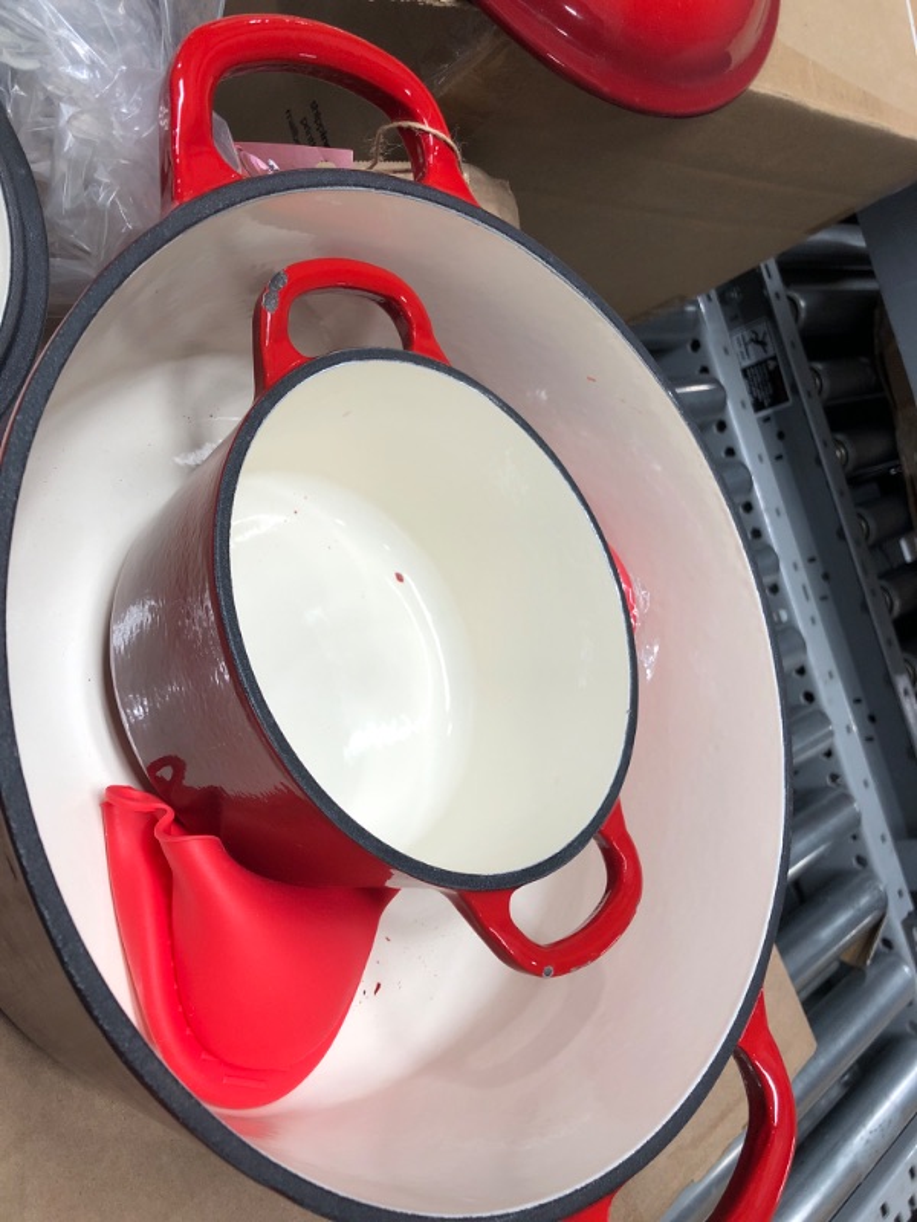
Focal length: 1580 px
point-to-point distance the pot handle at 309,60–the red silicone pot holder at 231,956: 32.8 centimetres
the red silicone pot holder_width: 10.1 centimetres
